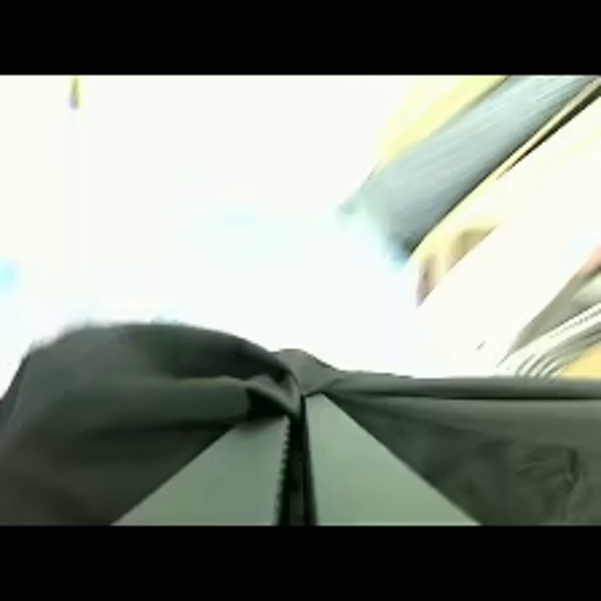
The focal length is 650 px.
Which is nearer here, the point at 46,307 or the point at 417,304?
the point at 46,307

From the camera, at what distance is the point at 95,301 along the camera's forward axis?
32.02 inches

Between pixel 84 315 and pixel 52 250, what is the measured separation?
113mm

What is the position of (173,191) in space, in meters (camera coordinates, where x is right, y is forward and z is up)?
(-0.177, 1.062, 0.196)

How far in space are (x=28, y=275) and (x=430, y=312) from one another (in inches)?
27.19

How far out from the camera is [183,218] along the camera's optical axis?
1023 mm

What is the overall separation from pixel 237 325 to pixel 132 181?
31.4cm

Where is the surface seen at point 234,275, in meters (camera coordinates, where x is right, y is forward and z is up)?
(-0.069, 0.981, 0.055)

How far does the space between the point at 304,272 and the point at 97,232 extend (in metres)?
0.34

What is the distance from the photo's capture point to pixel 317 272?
108.7cm

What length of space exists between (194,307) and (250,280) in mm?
131

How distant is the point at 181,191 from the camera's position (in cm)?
107.3

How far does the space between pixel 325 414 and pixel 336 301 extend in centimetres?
90.2

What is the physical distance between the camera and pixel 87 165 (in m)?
1.00

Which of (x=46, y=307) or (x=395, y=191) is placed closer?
(x=46, y=307)

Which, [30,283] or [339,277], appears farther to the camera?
[339,277]

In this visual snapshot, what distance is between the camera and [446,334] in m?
1.13

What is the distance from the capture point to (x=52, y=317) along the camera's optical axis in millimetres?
766

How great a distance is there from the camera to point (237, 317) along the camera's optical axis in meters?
0.91

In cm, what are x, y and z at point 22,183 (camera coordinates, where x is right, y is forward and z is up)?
(-36.0, 90.2, 17.8)

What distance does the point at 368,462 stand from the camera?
12.9 cm
